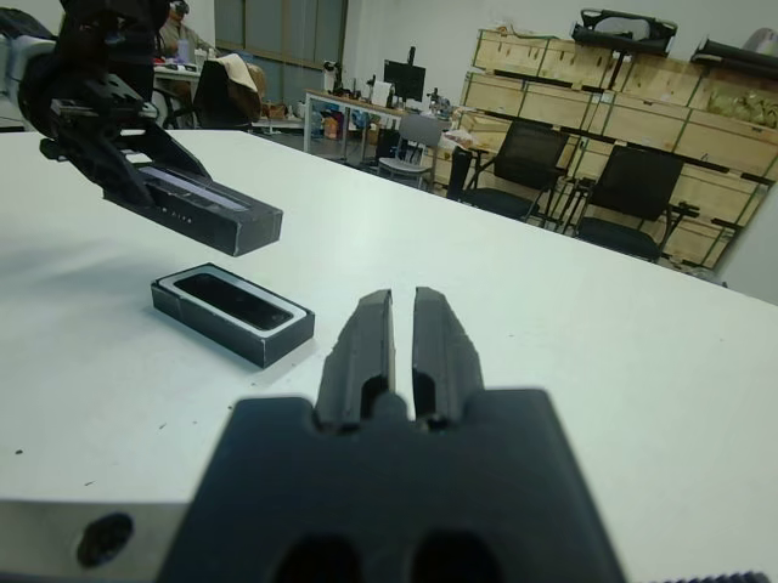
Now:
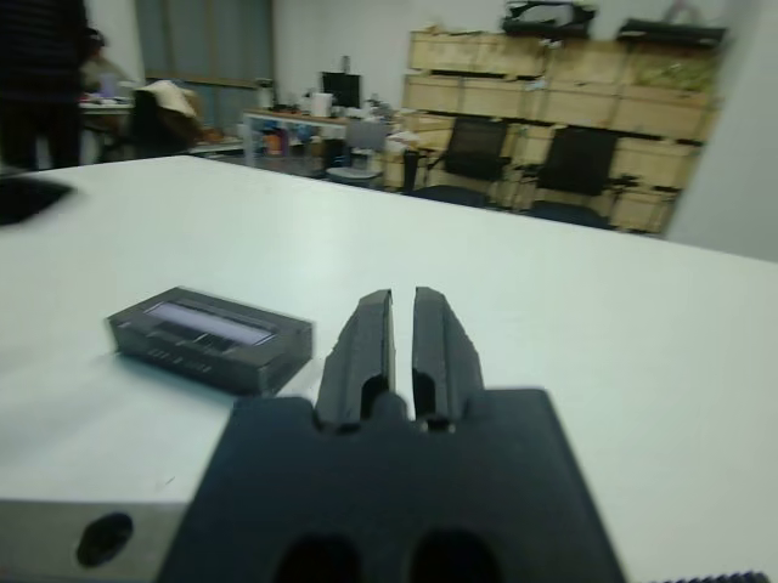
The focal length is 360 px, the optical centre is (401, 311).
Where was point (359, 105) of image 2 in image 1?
[419, 97]
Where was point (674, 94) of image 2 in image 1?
[746, 126]
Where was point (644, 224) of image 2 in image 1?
[698, 257]
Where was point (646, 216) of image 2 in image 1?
[701, 250]
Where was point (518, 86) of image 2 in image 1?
[582, 97]
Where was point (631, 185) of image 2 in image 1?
[690, 214]
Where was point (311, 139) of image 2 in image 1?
[369, 126]
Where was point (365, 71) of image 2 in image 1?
[428, 64]
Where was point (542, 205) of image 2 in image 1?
[591, 223]
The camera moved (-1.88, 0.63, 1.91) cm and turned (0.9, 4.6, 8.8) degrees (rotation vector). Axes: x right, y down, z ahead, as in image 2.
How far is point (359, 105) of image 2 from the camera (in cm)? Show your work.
In image 1: (419, 97)
Lens distortion: small
Corrected for the turn = (419, 97) rotated by (-0.9, -4.6, -8.8) degrees = (358, 106)
Parallax in x = 358 - 359 = -1 px, too small to triangulate
Depth by eye: about 379.8 cm
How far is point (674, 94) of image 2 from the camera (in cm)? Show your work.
In image 1: (746, 126)
Lens distortion: too large to triangulate
Depth by eye: about 216.6 cm
